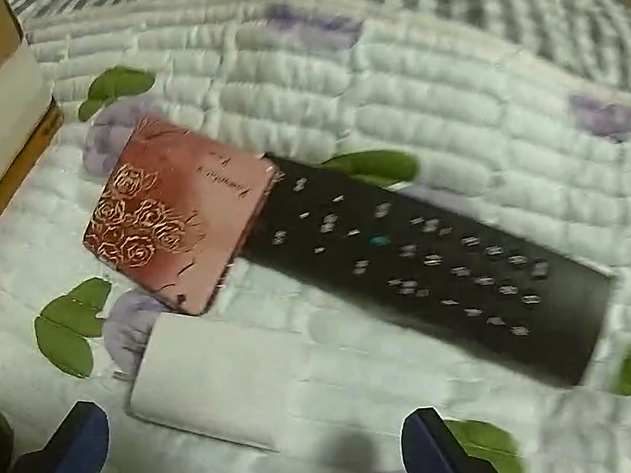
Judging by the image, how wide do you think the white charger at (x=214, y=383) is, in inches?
2.0 inches

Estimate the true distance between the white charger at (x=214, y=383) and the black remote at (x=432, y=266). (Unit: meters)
0.084 meters

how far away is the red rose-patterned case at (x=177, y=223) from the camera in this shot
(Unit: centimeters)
17.4 centimeters

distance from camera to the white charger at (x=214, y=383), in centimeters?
14.6 centimeters

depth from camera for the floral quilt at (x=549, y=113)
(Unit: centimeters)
15.0 centimeters

